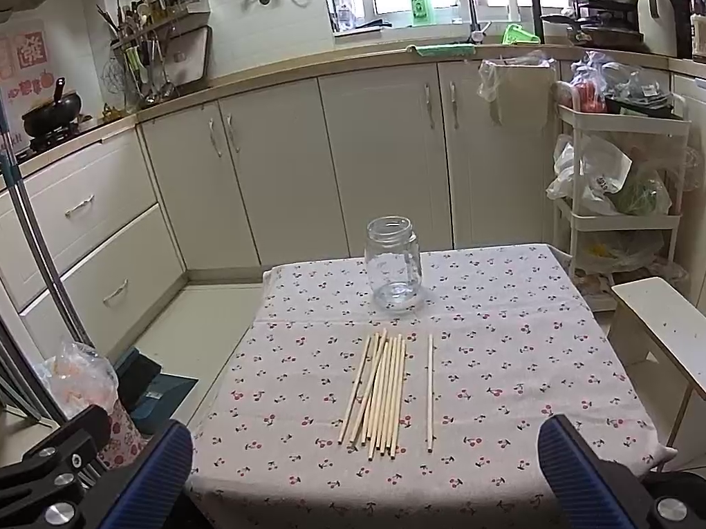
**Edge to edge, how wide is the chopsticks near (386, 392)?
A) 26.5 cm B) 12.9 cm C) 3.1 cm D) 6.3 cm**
D) 6.3 cm

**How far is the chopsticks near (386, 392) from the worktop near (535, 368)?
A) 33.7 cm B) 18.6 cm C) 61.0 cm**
B) 18.6 cm

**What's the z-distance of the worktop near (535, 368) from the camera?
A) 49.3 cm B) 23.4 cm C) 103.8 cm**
A) 49.3 cm

